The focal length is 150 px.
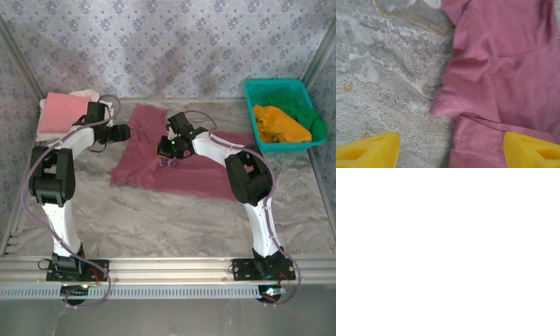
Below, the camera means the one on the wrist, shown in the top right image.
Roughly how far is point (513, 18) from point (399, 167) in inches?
8.85

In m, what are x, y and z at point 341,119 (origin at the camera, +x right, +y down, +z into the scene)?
(-0.091, 0.030, 0.123)

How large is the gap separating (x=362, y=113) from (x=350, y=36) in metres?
0.07

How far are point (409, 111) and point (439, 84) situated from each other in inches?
1.57

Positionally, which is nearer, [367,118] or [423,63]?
[367,118]

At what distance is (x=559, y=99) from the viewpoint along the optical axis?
8.22 inches

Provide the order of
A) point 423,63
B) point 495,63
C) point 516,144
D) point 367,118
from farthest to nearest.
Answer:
1. point 495,63
2. point 423,63
3. point 367,118
4. point 516,144

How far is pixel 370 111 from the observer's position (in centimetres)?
13.1

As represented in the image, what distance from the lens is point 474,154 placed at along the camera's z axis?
14.8cm

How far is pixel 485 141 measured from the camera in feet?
0.48

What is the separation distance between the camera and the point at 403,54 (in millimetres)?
145

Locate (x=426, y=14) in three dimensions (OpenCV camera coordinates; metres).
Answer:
(-0.023, -0.075, 0.158)

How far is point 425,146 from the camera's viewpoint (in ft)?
0.47

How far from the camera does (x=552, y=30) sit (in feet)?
0.72

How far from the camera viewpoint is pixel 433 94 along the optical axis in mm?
151

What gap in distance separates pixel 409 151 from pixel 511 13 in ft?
0.69

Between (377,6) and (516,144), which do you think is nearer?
(516,144)

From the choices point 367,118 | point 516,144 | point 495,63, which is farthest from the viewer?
point 495,63

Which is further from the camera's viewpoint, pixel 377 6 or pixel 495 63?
pixel 495 63

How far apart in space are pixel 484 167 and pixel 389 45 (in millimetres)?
156

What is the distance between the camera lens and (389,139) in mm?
80

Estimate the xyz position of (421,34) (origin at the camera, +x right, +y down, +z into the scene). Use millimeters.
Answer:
(-28, -53, 153)

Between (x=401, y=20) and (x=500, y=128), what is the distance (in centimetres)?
15.1
